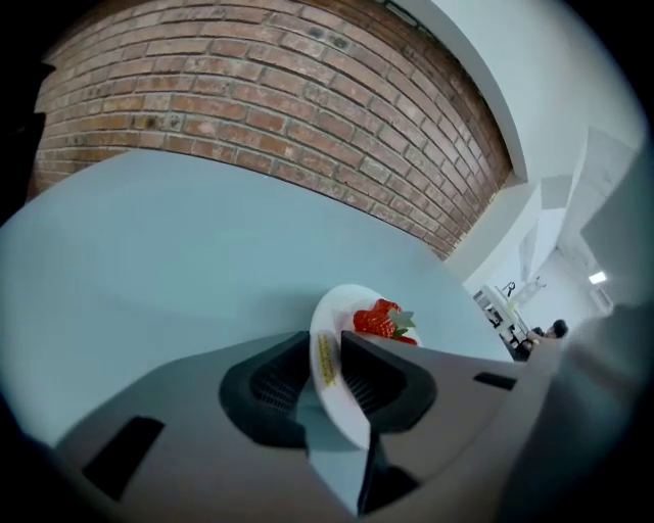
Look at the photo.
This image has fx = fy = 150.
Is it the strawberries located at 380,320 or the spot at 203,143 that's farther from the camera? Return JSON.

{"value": "spot at 203,143"}

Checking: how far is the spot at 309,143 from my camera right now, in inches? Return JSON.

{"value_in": 14.7}

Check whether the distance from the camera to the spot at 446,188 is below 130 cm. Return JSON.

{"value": true}

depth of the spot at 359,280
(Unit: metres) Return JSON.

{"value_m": 0.217}

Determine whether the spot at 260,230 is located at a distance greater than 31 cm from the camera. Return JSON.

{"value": false}

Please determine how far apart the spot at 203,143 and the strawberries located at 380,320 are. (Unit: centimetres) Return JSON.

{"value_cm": 56.6}

